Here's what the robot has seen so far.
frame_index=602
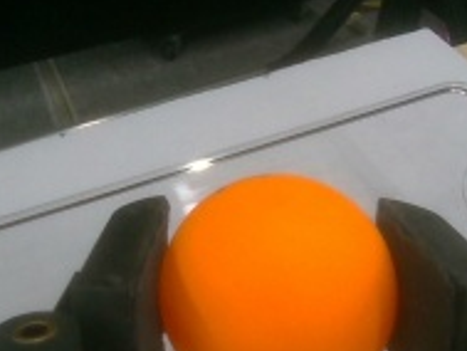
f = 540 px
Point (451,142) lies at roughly 0.22 meters from the camera.
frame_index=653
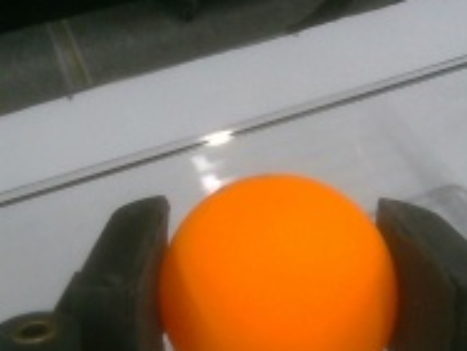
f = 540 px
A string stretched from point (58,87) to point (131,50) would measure 0.20 meters.
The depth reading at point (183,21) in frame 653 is 1.37 meters.
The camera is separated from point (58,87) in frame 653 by 1.22 meters.
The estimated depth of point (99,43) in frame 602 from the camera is 1.32 meters.
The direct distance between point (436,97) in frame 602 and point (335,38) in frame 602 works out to 1.42 meters.
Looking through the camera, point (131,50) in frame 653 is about 1.30 meters away.
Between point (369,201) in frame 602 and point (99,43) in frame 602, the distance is 1.18 meters.
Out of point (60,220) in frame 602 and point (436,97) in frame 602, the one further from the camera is point (60,220) in frame 602.
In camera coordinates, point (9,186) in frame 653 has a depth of 0.23 meters.
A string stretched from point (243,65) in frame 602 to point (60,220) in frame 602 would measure 1.22 meters.
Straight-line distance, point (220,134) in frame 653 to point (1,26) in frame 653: 1.19 meters.
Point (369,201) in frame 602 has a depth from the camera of 0.26 meters.
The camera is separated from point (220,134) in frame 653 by 0.15 meters.
